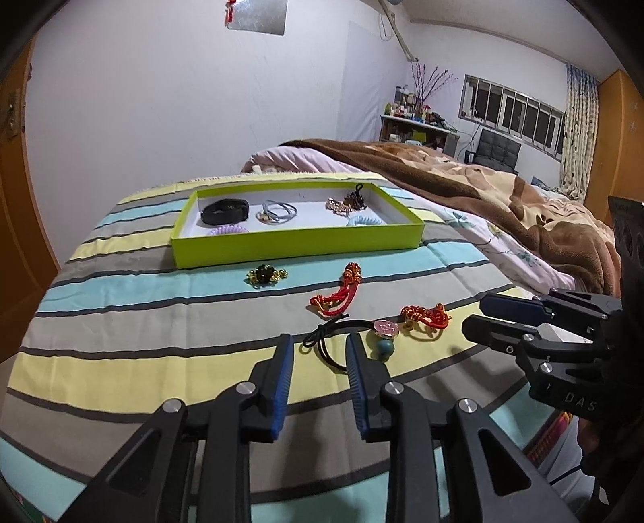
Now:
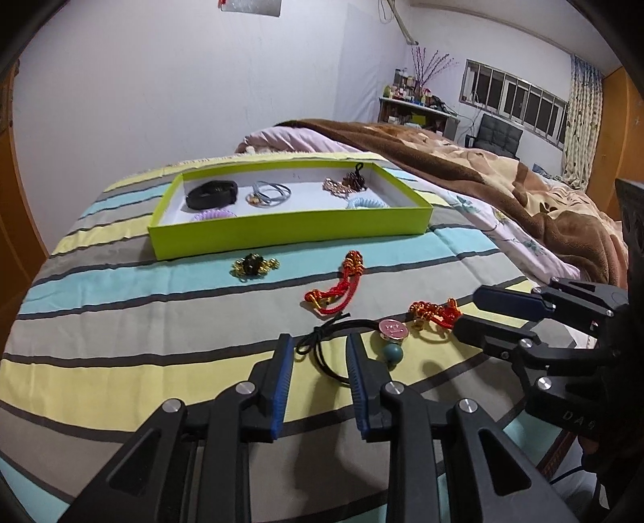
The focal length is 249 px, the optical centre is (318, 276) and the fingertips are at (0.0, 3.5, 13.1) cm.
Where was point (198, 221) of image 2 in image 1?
[214, 235]
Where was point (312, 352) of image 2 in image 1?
[316, 345]
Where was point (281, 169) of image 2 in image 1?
[287, 189]
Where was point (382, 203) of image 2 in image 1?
[379, 220]
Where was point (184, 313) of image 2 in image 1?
[204, 314]
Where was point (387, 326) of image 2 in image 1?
[381, 325]
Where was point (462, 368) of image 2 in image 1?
[448, 362]
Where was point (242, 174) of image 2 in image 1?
[252, 193]
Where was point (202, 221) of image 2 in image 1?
[219, 235]
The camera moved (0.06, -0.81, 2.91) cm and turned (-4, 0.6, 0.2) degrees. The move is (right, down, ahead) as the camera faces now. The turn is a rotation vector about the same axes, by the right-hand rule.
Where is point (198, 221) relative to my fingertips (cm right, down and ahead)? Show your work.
Same point in image 1: (214, 235)
Lens distortion: too large to triangulate
Depth by eye ≈ 17.7 cm
Right of the camera ≈ -9.5 cm
Down from the camera ≈ -4.4 cm
From the fingertips = (right, down, depth) - fingertips = (-9.5, -4.4, 17.7) - (0.0, 3.5, 13.1) = (-9.5, -7.9, 4.6) cm
If I closed now, would that point be between the fingertips? no
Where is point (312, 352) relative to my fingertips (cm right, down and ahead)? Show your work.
Same point in image 1: (316, 345)
Lens distortion: small
With the camera's turn undone = (316, 345) rotated by (4, -0.6, -0.2) degrees = (314, 327)
Parallax in y = 327 - 352 = -25 px
Pixels from centre = 327 - 276 = 51 px
Depth = (focal length × move down - pixels from centre × move ahead) / parallax = (249 × (-0.81) - 51 × 2.91) / (-25) = (-201.69 - 148.41) / (-25) = -350.1 / (-25) = 14.0 cm
Right of the camera = (x - centre x) × depth / focal length = (312 - 318) × 14.0 / 249 = -0.3 cm
Down from the camera = (y - centre y) × depth / focal length = (352 - 276) × 14.0 / 249 = 4.3 cm
From the fingertips = (right, down, depth) - fingertips = (-0.3, 4.3, 14.0) - (0.0, 3.5, 13.1) = (-0.3, 0.8, 0.9) cm
If I closed now, would that point be between the fingertips? maybe
